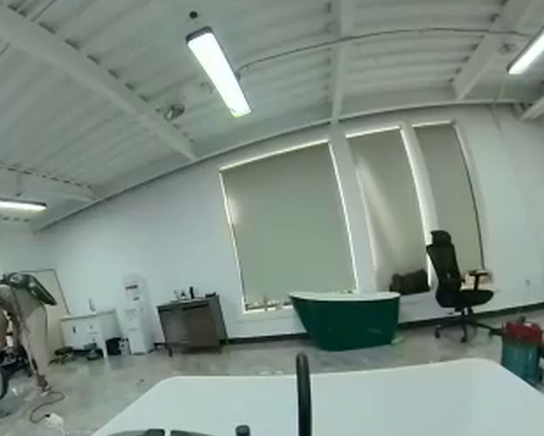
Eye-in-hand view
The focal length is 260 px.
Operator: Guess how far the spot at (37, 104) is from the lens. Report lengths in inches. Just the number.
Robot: 73.2
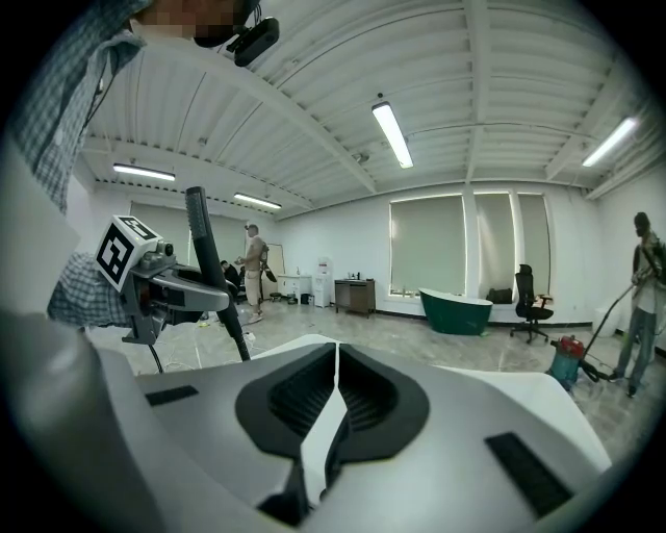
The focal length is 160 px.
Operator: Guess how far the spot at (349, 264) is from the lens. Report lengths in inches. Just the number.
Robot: 158.5
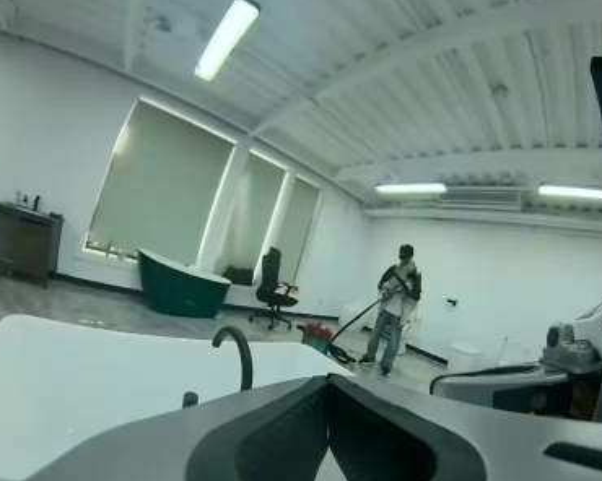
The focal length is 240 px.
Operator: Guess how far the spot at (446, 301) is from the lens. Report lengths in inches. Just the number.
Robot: 150.7
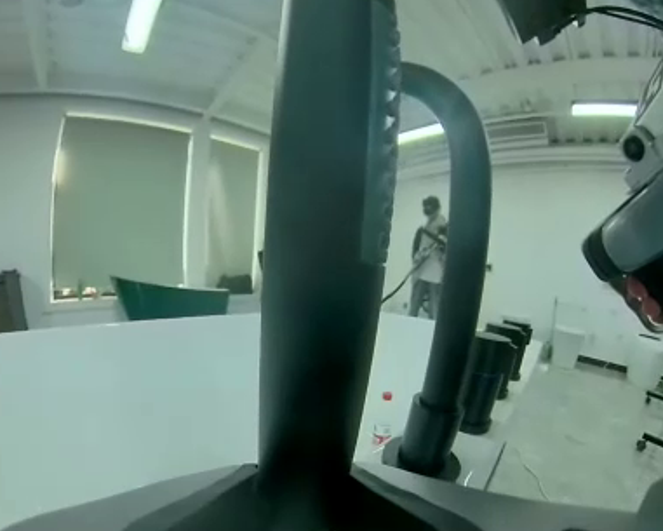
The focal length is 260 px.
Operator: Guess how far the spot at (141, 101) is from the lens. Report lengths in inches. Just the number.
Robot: 105.1
